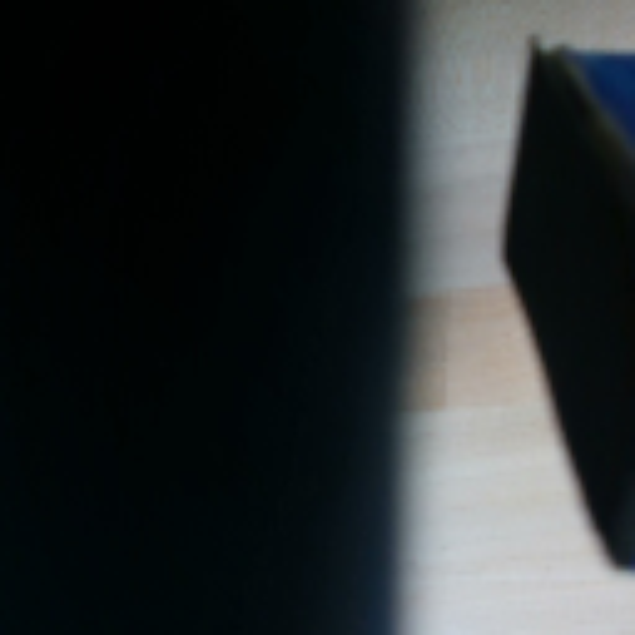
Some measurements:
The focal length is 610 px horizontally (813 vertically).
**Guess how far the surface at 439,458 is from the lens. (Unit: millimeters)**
216 mm

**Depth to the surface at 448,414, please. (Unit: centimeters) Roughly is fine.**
21 cm

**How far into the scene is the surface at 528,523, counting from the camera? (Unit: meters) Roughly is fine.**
0.23 m

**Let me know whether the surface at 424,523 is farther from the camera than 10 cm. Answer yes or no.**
Yes

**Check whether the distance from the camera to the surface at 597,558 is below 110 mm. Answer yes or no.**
No

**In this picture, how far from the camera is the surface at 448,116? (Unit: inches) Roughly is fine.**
6 in

